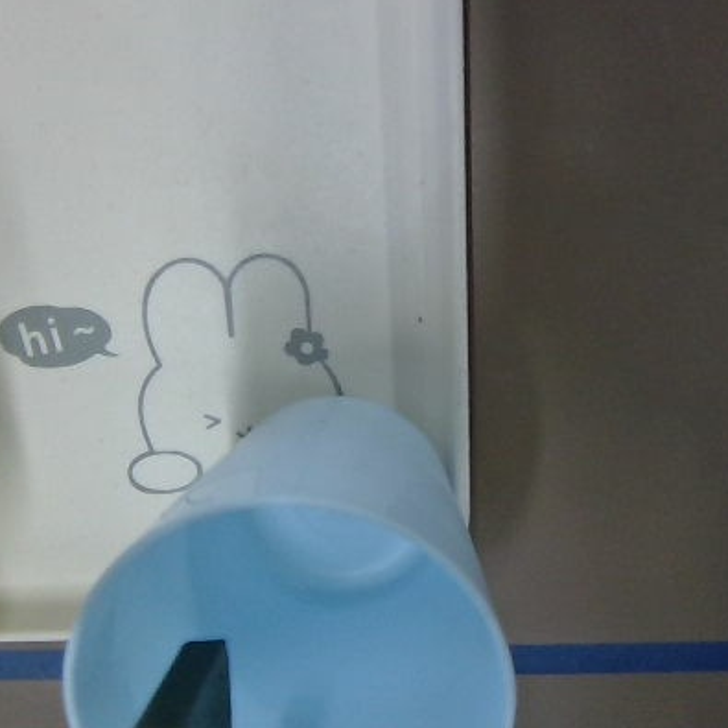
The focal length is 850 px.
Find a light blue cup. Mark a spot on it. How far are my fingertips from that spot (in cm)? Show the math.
Where the fingertips would meet: pixel (498, 655), depth ≈ 16.0 cm
Light blue cup: pixel (319, 550), depth ≈ 21.8 cm
Forward = object depth - fingertip depth = 21.8 - 16.0 = 5.8 cm
Right of the fingertips ≈ -4.1 cm
Down from the fingertips ≈ -0.6 cm
Distance = √(forward² + right² + down²) = √(5.8² + (-4.1)² + (-0.6)²) = 7.1 cm
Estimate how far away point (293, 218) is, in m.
0.20
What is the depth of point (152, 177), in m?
0.20
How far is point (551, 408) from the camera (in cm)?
21.6
